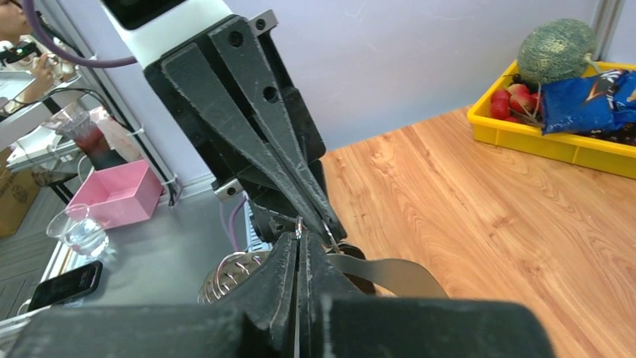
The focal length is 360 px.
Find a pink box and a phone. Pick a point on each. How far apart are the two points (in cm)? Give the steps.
Pink box: at (133, 195), depth ≈ 75.0 cm
Phone: at (74, 284), depth ≈ 69.9 cm
Offset across the image ≈ 19.8 cm
Depth offset = 75.0 - 69.9 = 5.1 cm
Distance = sqrt(offset across the image^2 + depth offset^2) = sqrt(19.8^2 + 5.1^2) = 20.4 cm
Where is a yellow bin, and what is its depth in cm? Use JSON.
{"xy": [619, 158], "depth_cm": 53.8}
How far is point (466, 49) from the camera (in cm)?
76.2
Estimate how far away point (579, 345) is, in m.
0.415
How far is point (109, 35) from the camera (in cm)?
62.5
